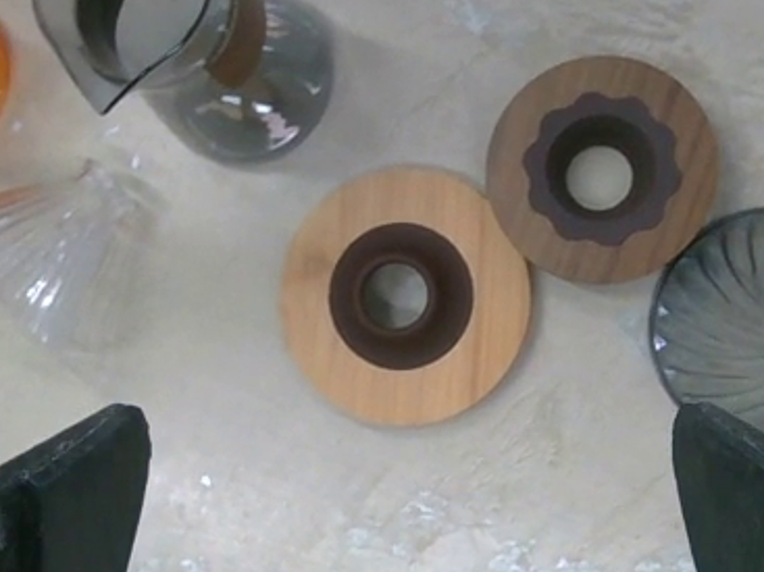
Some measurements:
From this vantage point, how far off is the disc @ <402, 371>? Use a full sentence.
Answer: In camera coordinates, the disc @ <402, 371> has a depth of 0.422 metres.
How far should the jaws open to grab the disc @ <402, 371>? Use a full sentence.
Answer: From the image, the width of the disc @ <402, 371> is estimated at 0.114 metres.
